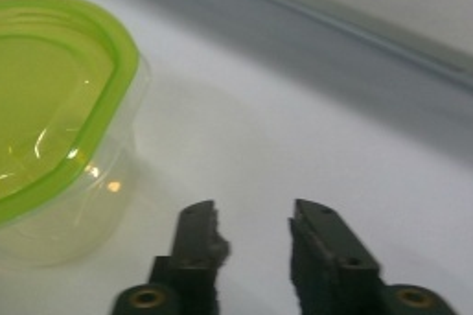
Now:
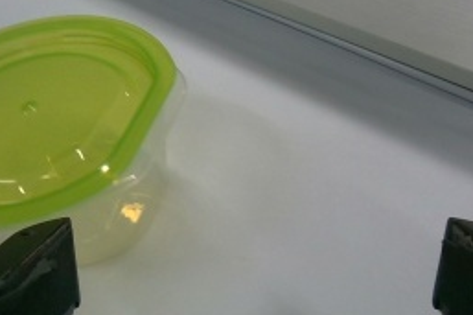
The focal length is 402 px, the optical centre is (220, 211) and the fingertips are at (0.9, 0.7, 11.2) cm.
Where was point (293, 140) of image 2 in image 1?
[269, 125]
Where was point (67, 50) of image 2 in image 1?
[18, 32]
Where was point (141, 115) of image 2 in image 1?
[101, 105]
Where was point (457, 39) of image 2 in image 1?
[446, 15]
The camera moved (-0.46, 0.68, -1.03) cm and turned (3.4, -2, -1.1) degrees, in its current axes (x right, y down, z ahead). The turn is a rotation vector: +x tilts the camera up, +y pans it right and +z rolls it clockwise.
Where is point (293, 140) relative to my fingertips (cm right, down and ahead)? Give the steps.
Same point in image 1: (269, 125)
Lens distortion: small
With the camera's turn undone = (269, 125) rotated by (-3.4, 2, 1.1) degrees = (284, 150)
Parallax in y = 150 - 140 = 10 px
Pixels from centre = 150 - 211 = -61 px
Depth = (focal length · move down - pixels from centre · move ahead) / parallax = (402 · 0.68 - (-61) · (-1.03)) / 10 = (273.36 - 62.83) / 10 = 210.53 / 10 = 21.1 cm
Right of the camera = (x - centre x) · depth / focal length = (293 - 220) · 21.1 / 402 = 3.8 cm
Down from the camera = (y - centre y) · depth / focal length = (140 - 211) · 21.1 / 402 = -3.7 cm
From the fingertips = (right, down, depth) - fingertips = (3.8, -3.7, 21.1) - (0.9, 0.7, 11.2) = (2.9, -4.4, 9.9) cm
Between the fingers? no
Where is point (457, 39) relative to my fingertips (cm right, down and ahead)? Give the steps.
Same point in image 1: (446, 15)
Lens distortion: small
With the camera's turn undone = (446, 15) rotated by (-3.4, 2, 1.1) degrees = (462, 45)
Parallax in y = 45 - 39 = 6 px, too small to triangulate
Estimated depth ≈ 20.4 cm
Right of the camera ≈ 12.2 cm
Down from the camera ≈ -8.8 cm
From the fingertips = (right, down, depth) - fingertips = (12.2, -8.8, 20.4) - (0.9, 0.7, 11.2) = (11.3, -9.5, 9.2) cm
Between the fingers? no
